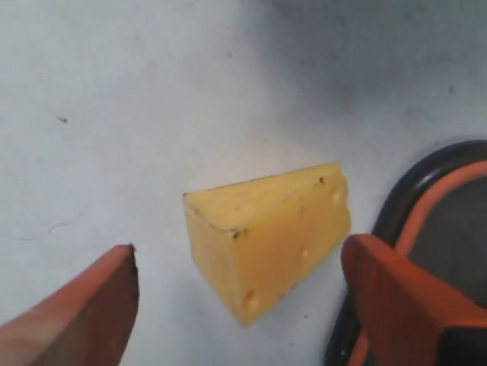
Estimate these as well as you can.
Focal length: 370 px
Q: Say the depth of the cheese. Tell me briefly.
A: 5 in.
